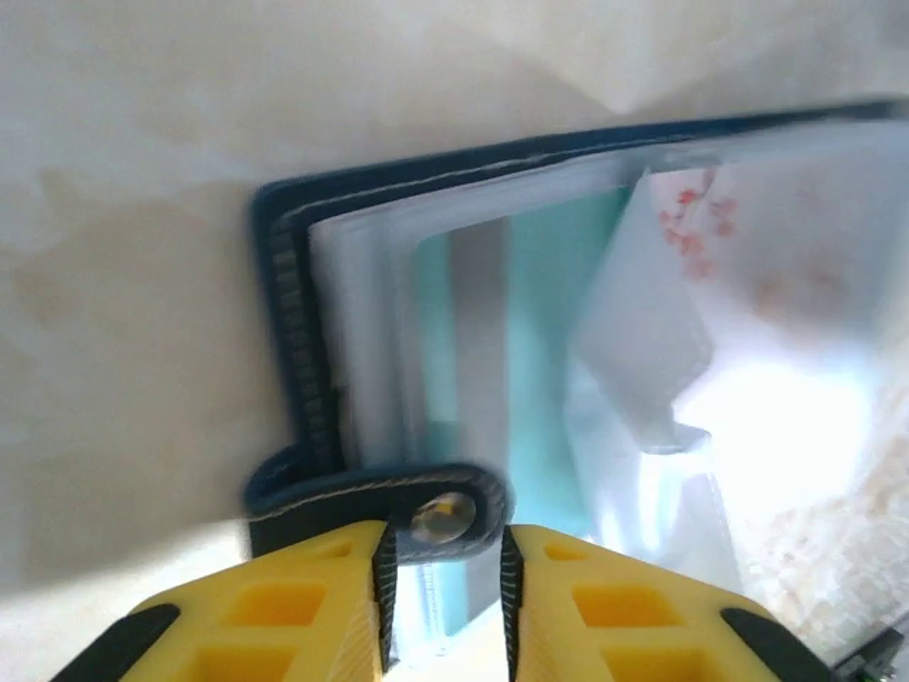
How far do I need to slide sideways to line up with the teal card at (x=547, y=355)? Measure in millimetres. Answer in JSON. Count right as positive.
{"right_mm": 20}
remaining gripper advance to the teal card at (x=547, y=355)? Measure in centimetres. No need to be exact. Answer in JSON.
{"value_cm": 3}
